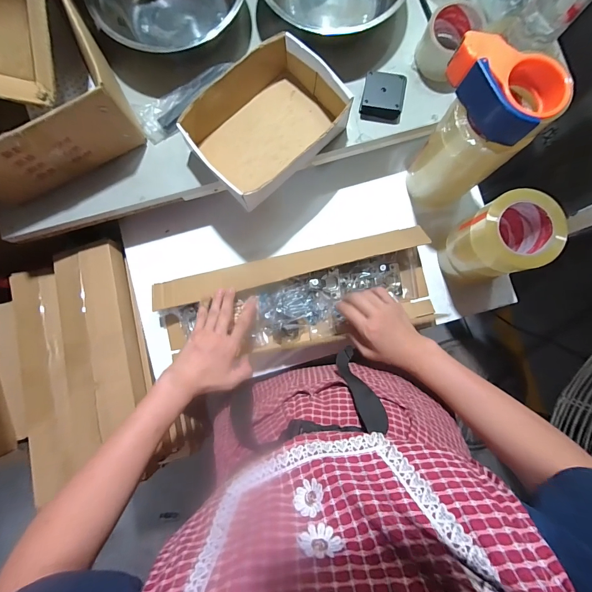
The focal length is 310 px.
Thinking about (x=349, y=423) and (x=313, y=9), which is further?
(x=313, y=9)

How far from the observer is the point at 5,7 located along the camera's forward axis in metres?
0.454

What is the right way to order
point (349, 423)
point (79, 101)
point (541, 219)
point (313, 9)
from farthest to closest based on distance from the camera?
point (313, 9) → point (541, 219) → point (79, 101) → point (349, 423)

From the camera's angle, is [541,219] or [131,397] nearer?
[541,219]

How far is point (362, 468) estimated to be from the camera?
0.244 meters

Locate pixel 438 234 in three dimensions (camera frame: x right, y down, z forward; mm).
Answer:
(280, -121, 606)

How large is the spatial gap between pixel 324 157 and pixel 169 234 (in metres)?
0.328

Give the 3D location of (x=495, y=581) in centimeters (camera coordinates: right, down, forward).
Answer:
(11.0, 15.7, 17.0)

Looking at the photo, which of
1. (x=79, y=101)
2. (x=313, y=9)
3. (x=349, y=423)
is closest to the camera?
(x=349, y=423)

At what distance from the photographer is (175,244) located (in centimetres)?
60.3

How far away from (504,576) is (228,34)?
76.2 cm

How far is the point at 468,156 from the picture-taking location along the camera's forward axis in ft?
1.422

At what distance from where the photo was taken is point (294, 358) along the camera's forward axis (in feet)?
1.878

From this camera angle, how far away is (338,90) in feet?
1.518

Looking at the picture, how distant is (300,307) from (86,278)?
1.290ft

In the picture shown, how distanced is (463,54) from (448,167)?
5.63 inches

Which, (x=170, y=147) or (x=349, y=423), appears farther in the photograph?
(x=170, y=147)

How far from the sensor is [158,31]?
0.540 m

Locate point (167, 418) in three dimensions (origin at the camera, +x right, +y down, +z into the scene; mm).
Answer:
(-173, 166, 415)

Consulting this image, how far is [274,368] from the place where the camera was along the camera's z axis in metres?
0.574

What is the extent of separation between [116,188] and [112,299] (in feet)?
0.634

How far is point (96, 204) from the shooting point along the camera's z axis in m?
0.526

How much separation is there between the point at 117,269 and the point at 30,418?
32.2cm
